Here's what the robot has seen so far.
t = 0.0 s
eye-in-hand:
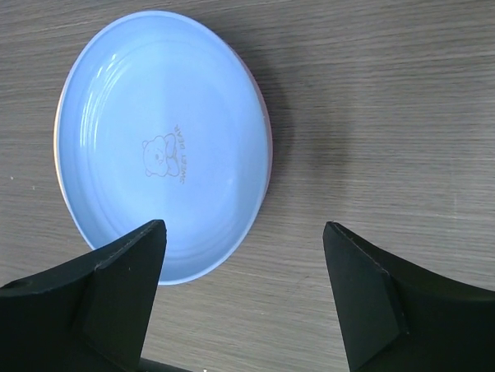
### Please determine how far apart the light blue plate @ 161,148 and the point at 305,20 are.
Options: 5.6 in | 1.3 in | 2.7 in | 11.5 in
5.6 in

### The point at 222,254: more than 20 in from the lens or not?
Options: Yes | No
No

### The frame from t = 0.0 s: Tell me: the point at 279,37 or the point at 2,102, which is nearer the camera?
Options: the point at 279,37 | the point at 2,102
the point at 279,37

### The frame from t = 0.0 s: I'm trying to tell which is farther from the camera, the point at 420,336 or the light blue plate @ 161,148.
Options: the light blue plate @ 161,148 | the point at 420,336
the light blue plate @ 161,148

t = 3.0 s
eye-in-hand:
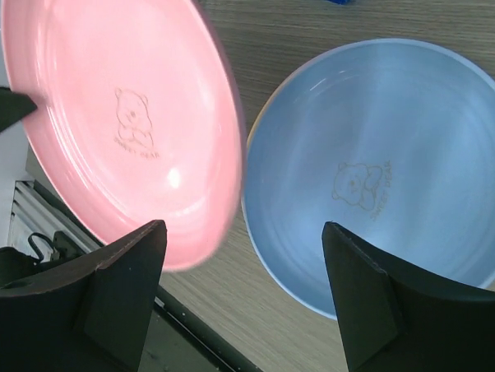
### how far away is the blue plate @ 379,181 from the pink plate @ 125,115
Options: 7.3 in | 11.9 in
7.3 in

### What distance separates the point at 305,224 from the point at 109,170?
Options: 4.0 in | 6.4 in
6.4 in

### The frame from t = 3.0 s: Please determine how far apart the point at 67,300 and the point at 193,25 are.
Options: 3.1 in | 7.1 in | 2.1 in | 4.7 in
4.7 in

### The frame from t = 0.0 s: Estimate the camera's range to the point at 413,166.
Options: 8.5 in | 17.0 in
8.5 in

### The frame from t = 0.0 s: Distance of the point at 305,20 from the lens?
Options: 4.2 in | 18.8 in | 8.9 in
8.9 in

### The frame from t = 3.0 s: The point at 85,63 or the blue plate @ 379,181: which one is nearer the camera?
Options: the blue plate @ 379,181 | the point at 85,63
the point at 85,63

